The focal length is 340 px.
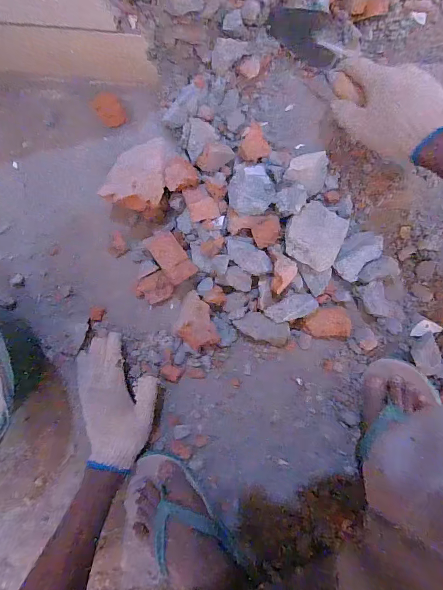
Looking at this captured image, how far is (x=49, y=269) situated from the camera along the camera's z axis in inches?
21.28

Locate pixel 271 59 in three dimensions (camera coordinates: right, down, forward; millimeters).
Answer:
(76, -355, 492)

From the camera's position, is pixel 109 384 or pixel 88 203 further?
pixel 88 203

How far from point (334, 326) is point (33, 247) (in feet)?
1.586

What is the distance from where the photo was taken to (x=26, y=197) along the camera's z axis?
0.540 meters

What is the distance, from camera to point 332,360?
1.701 feet

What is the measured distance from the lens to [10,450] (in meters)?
0.530

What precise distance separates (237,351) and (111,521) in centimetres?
32.9

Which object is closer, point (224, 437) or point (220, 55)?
point (220, 55)

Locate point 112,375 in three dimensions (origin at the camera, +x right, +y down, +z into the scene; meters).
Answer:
(-0.152, 0.111, 0.485)

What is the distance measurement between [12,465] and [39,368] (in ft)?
0.493

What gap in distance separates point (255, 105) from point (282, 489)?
1.883ft

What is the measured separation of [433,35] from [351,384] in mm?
559

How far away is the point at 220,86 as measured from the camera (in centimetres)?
47.7

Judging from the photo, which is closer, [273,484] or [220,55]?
[220,55]

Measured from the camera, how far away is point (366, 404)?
0.506m

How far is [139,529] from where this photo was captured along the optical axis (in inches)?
19.91

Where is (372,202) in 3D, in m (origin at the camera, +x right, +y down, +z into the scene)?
(0.232, -0.143, 0.512)

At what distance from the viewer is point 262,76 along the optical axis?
1.631 feet

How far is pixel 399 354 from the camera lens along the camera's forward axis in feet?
1.641

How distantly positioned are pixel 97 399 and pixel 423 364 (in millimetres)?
465
